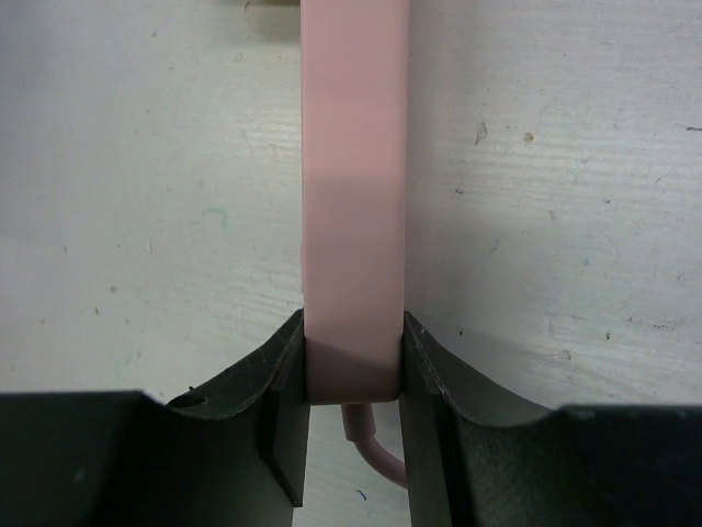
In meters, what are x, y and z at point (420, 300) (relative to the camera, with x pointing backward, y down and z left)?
(-0.153, 0.011, -0.021)

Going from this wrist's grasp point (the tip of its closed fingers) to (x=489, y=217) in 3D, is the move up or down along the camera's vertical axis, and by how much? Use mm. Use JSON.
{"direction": "up", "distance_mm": 35}

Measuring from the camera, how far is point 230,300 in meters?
0.177

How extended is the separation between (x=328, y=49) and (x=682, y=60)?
10.2 centimetres

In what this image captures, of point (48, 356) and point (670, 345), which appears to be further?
point (48, 356)

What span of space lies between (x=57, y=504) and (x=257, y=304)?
0.145 metres

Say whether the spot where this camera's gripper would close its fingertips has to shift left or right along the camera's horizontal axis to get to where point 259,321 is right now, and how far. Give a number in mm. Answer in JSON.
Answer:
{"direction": "left", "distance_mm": 39}

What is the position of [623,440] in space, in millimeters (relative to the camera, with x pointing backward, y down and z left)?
(-32, 13, -20)

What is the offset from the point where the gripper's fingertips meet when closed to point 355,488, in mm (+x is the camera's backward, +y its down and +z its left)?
(-19, 68, 0)

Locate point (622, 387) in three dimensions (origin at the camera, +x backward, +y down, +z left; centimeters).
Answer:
(-13.6, 3.7, -8.4)

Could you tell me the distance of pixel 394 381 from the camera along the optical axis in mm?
121

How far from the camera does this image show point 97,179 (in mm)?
192

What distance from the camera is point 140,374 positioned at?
19.6 cm

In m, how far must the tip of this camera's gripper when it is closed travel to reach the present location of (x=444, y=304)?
0.032

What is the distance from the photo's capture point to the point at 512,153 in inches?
5.48

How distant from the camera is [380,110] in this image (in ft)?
0.363

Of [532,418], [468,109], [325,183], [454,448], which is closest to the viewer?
[532,418]

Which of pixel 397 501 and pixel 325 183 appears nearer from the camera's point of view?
pixel 325 183

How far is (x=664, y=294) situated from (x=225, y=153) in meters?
0.161

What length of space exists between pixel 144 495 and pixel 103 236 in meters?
0.184

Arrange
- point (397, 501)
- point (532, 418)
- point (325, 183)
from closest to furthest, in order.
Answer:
point (532, 418), point (325, 183), point (397, 501)

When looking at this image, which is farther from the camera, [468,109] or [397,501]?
[397,501]

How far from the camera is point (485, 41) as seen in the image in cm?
13.8

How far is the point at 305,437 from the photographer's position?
0.419 ft

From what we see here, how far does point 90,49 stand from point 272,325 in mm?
144

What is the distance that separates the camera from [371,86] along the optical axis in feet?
0.361

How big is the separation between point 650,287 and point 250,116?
0.150 m
